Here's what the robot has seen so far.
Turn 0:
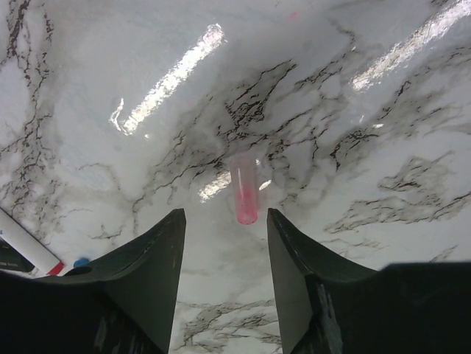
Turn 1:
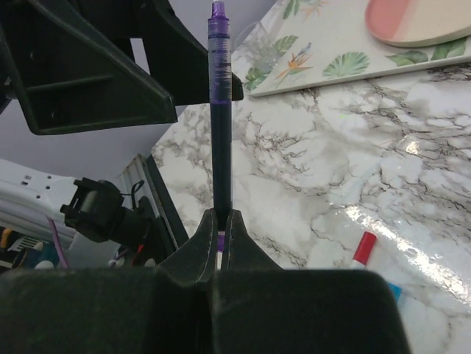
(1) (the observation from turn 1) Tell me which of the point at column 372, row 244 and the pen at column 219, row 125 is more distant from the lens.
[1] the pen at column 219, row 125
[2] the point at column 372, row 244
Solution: 2
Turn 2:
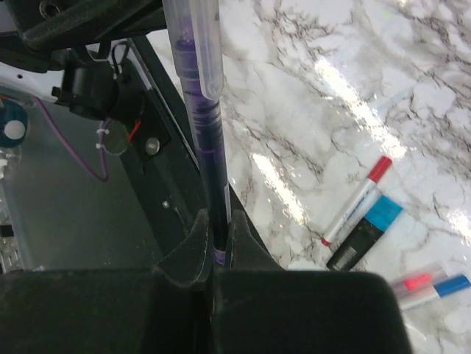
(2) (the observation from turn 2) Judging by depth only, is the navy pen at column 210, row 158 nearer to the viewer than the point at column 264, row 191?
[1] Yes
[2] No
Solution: 1
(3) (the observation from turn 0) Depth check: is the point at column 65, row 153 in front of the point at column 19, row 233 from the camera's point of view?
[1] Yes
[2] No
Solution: 1
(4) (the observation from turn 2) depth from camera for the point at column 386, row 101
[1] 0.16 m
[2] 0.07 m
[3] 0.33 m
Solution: 3
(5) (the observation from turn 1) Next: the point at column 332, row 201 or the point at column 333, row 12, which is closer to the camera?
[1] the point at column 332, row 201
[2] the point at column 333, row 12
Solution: 1
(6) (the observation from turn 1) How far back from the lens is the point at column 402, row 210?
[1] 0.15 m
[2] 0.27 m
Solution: 2
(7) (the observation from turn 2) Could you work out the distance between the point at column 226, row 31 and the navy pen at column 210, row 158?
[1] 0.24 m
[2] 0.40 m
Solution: 2
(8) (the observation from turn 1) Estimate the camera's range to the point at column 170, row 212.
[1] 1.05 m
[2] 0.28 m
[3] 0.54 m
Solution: 3
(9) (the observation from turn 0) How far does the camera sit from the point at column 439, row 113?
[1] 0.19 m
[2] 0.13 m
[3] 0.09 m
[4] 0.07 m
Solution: 2
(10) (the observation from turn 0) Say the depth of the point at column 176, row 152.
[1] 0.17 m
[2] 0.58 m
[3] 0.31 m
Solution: 1
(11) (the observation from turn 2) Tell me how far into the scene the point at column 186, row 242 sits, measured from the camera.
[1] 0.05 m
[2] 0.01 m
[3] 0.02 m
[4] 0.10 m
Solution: 4
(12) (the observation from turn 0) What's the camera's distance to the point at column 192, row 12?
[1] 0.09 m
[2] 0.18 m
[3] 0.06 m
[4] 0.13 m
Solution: 4
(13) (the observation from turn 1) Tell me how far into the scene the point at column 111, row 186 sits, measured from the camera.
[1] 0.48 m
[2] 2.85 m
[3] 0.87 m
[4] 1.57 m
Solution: 1
